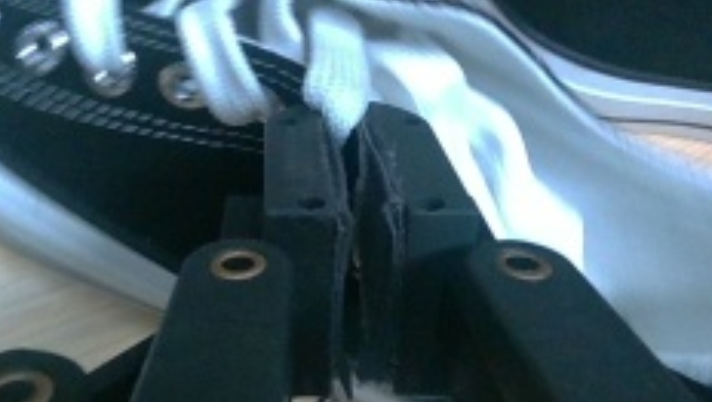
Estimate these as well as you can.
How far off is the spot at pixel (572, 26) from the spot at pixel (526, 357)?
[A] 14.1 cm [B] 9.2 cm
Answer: A
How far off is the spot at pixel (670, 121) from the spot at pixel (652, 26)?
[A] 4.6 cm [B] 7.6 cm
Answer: A
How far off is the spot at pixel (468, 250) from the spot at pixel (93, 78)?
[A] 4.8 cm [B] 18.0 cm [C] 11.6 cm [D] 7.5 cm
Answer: D
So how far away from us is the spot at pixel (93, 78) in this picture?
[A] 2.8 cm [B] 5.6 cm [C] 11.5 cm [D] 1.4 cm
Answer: C
